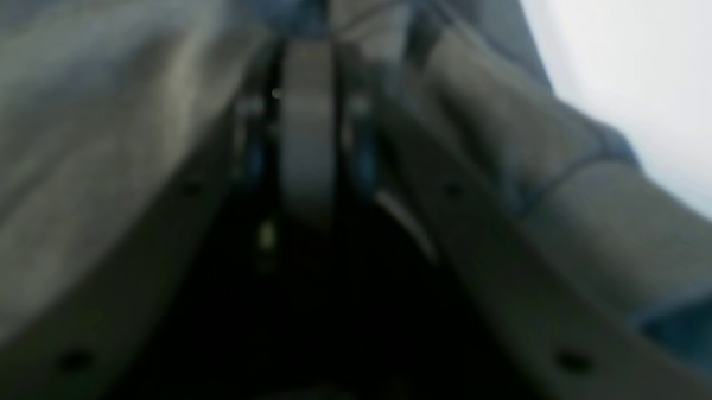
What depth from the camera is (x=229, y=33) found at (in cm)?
15.3

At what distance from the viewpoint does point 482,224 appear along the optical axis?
0.257 ft

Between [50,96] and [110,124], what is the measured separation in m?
0.016

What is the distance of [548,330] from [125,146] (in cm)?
11.6

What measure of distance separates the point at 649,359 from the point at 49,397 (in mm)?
52

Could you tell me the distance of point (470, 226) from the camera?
7.8 centimetres

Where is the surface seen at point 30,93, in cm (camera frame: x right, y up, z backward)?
(-7.8, 2.6, -14.9)

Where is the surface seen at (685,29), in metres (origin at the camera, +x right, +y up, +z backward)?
(0.092, 0.048, -0.184)

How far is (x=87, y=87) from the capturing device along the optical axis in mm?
151

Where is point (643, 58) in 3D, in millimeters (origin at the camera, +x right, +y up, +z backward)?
(80, 40, -183)

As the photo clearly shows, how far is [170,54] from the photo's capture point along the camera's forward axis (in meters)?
0.153

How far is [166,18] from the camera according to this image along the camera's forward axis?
0.155m

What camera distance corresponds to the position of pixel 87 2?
0.160 meters

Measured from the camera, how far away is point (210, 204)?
0.081m

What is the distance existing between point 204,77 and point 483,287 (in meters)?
0.103

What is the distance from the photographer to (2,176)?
0.148m
